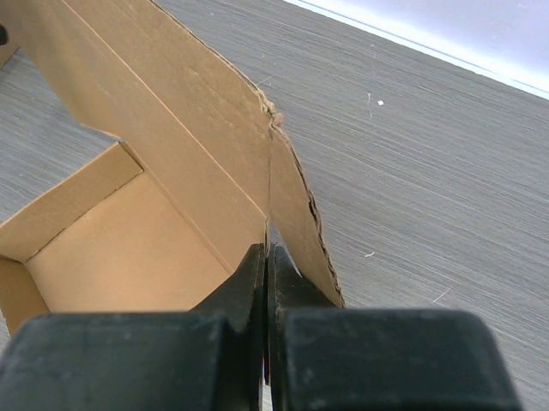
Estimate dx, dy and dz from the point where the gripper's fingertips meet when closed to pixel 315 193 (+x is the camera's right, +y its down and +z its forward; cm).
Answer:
(5.9, -3.7, 27.1)

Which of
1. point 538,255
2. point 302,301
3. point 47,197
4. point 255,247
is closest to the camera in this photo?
point 302,301

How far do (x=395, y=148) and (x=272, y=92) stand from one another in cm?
18.1

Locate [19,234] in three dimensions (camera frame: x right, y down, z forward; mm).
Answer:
(-273, 27, 363)

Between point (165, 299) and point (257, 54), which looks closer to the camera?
point (165, 299)

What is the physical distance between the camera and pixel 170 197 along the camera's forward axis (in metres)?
0.394

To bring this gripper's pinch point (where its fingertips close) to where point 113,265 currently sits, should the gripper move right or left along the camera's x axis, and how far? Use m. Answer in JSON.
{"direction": "left", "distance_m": 0.177}

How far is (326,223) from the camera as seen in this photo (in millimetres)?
409

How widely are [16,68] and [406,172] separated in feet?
1.831

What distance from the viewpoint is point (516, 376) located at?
360 millimetres

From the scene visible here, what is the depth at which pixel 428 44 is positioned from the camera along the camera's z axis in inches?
19.03

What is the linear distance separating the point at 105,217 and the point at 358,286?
309 millimetres

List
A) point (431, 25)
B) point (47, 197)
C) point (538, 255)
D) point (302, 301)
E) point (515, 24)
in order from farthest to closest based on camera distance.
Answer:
1. point (431, 25)
2. point (515, 24)
3. point (538, 255)
4. point (47, 197)
5. point (302, 301)

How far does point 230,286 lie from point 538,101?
552mm

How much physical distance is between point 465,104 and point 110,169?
46.8 centimetres

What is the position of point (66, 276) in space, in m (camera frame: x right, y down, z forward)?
(-0.233, 0.078, 0.382)

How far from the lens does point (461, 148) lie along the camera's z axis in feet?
1.435

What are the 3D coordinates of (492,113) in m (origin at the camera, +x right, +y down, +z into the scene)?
(0.303, -0.130, 0.452)

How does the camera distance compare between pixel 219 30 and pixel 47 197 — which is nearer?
pixel 47 197

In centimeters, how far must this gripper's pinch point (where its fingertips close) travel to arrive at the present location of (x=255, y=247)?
1.1

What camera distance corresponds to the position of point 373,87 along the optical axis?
0.464m

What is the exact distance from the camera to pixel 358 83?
1.529ft

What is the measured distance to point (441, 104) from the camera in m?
0.456

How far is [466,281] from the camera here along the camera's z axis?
388 millimetres

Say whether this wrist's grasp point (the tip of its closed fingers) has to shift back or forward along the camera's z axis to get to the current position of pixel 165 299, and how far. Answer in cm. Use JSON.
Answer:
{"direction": "forward", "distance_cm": 22.1}
